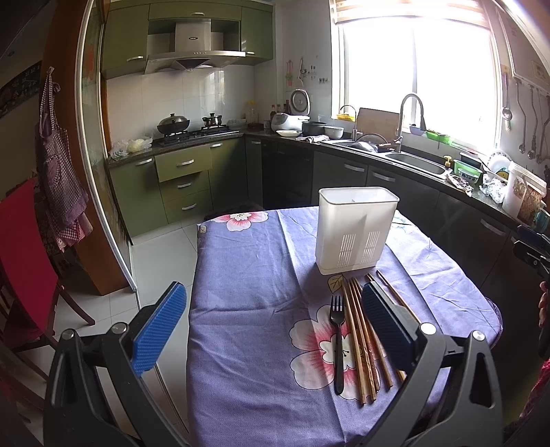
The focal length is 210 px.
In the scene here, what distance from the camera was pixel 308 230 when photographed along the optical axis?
0.53m

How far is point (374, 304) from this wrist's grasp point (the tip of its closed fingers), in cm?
6.4

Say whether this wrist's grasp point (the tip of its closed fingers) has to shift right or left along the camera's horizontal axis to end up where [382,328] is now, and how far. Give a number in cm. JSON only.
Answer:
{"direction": "right", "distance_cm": 5.2}

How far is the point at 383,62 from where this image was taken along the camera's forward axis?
1150 millimetres

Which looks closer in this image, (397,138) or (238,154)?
(397,138)

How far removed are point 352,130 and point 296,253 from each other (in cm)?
150.1

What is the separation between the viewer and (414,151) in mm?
1167

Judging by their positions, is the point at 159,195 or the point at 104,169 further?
the point at 159,195

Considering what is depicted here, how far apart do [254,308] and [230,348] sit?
0.08m

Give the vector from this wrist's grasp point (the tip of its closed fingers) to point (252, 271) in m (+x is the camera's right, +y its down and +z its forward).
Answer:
(-0.041, 0.057, 0.285)

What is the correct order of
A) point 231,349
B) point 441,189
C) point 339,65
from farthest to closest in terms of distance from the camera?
1. point 339,65
2. point 441,189
3. point 231,349

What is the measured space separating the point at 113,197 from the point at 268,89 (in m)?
1.92

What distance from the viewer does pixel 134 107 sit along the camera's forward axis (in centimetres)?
151.8

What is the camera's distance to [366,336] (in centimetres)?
27.0

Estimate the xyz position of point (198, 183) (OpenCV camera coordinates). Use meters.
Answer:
(-0.664, -0.374, 1.790)

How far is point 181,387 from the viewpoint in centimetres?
70.2

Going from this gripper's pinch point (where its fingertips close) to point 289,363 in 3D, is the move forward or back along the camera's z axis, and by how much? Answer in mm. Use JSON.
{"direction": "forward", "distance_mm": 117}

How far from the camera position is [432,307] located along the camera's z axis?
11.50 inches

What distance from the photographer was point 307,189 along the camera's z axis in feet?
4.75

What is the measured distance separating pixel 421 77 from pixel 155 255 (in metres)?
2.52

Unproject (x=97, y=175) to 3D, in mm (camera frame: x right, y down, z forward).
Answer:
(-1123, -320, 977)

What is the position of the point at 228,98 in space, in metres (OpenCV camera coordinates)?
(-0.517, -1.472, 2.099)

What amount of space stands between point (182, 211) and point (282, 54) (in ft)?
6.43

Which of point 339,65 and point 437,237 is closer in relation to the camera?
point 437,237

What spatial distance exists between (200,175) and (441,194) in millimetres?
1766

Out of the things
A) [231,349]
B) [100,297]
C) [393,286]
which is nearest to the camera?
[231,349]

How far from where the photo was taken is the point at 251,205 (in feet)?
7.19
